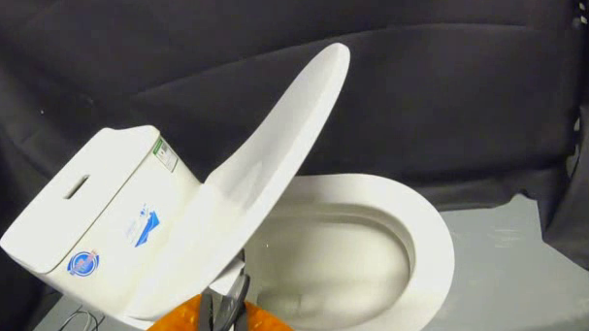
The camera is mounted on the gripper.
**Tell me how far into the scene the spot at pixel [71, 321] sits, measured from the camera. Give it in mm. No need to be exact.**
Approx. 933 mm

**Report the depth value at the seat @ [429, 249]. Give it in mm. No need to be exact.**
Approx. 369 mm

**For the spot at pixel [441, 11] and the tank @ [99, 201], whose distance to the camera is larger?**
The spot at pixel [441, 11]

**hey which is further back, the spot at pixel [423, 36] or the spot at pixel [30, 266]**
The spot at pixel [423, 36]

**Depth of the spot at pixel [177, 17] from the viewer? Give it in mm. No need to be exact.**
Approx. 606 mm

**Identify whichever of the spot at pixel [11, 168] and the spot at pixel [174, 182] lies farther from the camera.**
The spot at pixel [11, 168]

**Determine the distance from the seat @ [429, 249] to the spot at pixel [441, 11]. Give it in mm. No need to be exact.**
Approx. 515 mm

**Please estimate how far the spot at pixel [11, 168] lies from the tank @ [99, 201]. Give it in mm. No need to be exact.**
Approx. 920 mm

